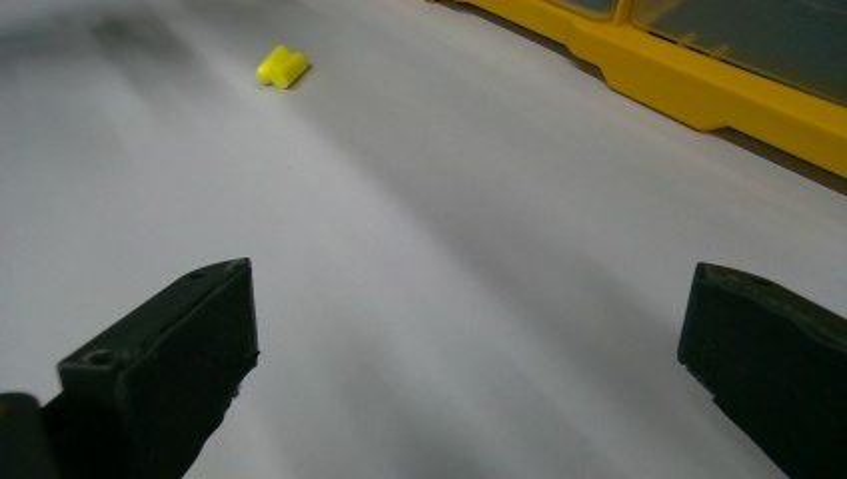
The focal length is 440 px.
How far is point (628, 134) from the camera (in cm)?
19.3
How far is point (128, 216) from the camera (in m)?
0.199
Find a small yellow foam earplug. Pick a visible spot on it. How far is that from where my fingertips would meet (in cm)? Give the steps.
Where the fingertips would meet: pixel (457, 264), depth ≈ 11.2 cm
Small yellow foam earplug: pixel (284, 64), depth ≈ 24.4 cm
Ahead = object depth - fingertip depth = 24.4 - 11.2 = 13.2 cm
Right of the fingertips ≈ -8.7 cm
Down from the fingertips ≈ -10.5 cm
Total distance = √(ahead² + right² + down²) = √(13.2² + (-8.7)² + (-10.5)²) = 19.0 cm
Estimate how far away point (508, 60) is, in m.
0.236
